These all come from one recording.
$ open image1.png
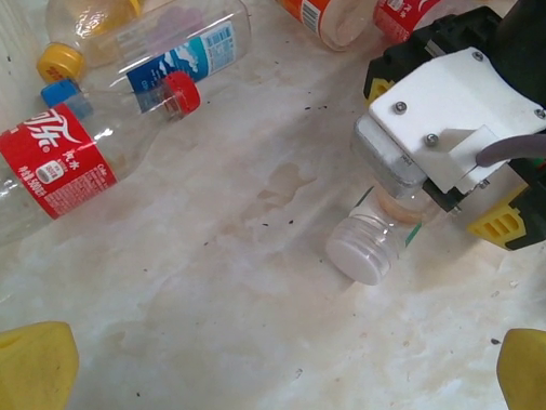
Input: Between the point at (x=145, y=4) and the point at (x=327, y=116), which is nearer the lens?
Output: The point at (x=327, y=116).
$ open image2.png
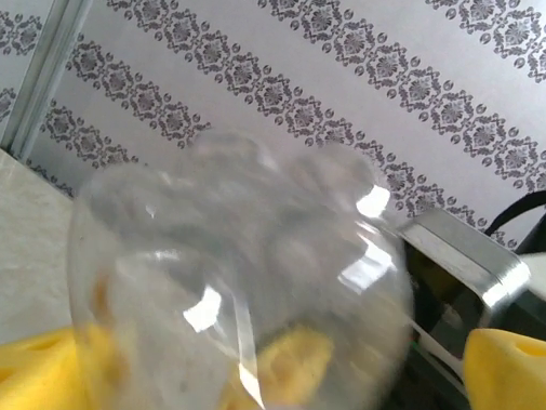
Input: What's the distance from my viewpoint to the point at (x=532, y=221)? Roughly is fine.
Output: 64 cm.
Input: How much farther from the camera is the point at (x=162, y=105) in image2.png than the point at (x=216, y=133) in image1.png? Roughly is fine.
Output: 39 cm.
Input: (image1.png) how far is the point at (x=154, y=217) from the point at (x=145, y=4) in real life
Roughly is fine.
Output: 23 cm.
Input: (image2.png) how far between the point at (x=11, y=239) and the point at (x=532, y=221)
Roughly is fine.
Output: 77 cm.
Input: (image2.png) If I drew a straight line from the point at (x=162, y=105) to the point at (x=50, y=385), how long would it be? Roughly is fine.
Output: 69 cm.
